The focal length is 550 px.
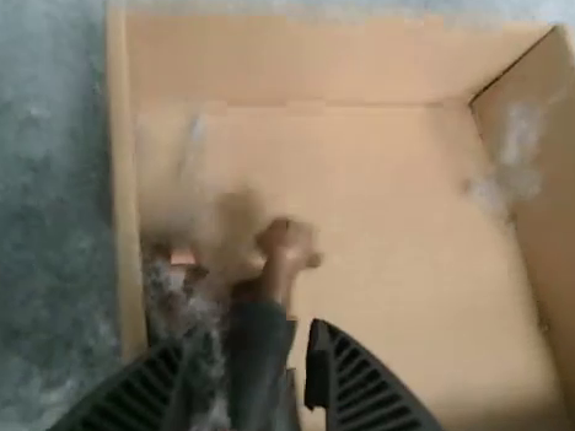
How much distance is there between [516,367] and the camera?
19.7 centimetres

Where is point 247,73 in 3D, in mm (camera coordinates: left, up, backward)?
(14, 48, -188)

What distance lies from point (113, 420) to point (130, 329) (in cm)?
2.4

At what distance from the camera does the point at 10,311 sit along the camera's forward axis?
0.157 metres

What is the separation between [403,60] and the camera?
0.200m

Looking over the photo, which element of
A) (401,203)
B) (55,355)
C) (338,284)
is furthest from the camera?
(401,203)

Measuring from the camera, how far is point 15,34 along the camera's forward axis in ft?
0.631

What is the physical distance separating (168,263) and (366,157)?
0.305ft

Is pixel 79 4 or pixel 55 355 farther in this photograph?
pixel 79 4

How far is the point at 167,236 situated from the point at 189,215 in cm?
1.1

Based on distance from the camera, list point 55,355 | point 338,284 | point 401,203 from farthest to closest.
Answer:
point 401,203, point 338,284, point 55,355

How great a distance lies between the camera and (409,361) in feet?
0.611

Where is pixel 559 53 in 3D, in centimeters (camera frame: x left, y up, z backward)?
(-9.3, 5.5, -19.7)

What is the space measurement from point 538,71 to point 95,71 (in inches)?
6.21

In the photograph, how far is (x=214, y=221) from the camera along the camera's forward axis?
18.6cm

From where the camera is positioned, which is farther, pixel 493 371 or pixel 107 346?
pixel 493 371

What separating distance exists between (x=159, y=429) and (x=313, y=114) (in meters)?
0.147

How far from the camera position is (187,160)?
19.0 centimetres

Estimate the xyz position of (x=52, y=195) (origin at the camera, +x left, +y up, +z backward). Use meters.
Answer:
(0.075, 0.006, -0.174)

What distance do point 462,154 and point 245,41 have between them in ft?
0.342

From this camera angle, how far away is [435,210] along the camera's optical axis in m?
0.213

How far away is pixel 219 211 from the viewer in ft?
0.616
